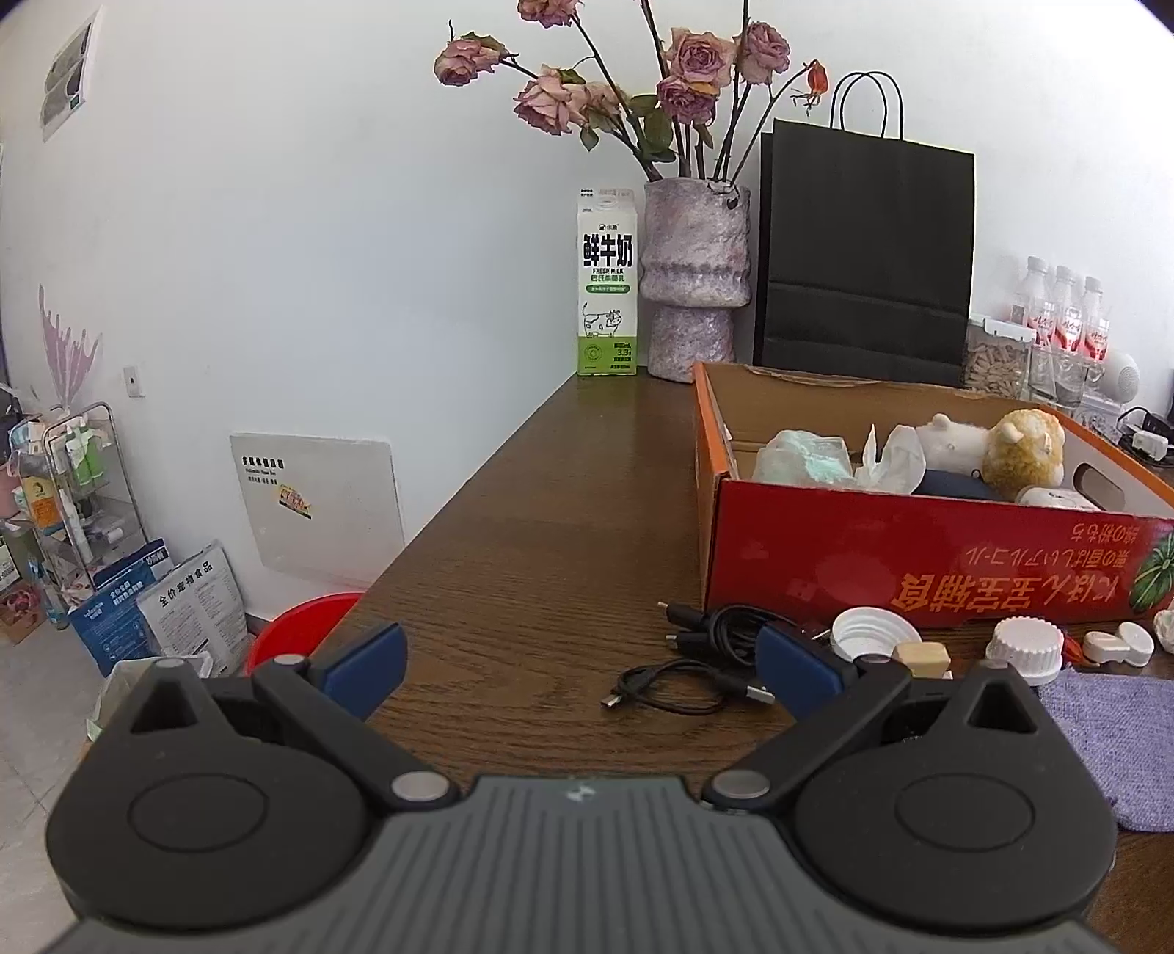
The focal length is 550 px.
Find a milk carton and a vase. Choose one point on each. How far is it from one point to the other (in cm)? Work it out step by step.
Milk carton: at (605, 316), depth ≈ 63.5 cm
Vase: at (695, 256), depth ≈ 55.6 cm
Gap across the image ≈ 10.8 cm
Depth gap = 63.5 - 55.6 = 7.9 cm
Total distance = √(gap across the image² + depth gap²) = √(10.8² + 7.9²) = 13.4 cm
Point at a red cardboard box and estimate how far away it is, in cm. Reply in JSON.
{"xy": [808, 555], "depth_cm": 21.0}
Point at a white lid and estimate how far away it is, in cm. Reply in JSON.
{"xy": [862, 630], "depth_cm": 20.2}
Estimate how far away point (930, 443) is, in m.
0.347
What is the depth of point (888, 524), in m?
0.197
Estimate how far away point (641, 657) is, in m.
0.222
